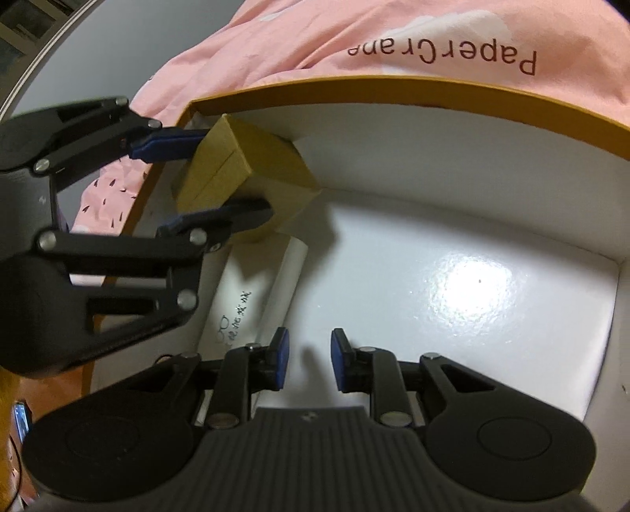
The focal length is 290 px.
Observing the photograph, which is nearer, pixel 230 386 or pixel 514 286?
pixel 230 386

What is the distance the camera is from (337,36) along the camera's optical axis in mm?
224

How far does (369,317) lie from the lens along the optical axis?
0.621 feet

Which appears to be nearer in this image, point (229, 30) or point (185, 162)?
point (185, 162)

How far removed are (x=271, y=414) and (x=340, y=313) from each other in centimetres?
14.2

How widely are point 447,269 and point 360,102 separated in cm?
11.6

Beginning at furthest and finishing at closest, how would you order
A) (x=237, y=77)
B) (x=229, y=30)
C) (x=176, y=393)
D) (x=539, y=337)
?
(x=229, y=30)
(x=237, y=77)
(x=539, y=337)
(x=176, y=393)

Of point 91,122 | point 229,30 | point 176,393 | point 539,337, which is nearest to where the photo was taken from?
point 176,393

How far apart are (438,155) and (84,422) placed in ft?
0.535

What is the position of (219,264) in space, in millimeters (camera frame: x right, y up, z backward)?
(-61, 2, -193)

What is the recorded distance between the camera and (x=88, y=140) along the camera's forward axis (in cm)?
8.3

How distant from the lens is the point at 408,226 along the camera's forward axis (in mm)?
192

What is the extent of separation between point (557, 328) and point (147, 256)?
213mm

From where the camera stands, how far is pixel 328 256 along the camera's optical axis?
0.211 m

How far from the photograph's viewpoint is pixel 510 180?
0.115 meters

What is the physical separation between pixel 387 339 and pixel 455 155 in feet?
0.384

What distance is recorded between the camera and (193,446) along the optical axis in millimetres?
47

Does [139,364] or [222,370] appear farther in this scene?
[139,364]

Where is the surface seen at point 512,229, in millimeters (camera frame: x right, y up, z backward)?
(129, 24, -156)

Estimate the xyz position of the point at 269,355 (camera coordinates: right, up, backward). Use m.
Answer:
(-0.014, -0.032, -0.102)

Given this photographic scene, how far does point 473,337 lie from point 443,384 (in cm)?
10.9

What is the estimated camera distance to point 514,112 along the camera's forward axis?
3.01 inches

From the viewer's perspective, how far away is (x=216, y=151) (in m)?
0.125
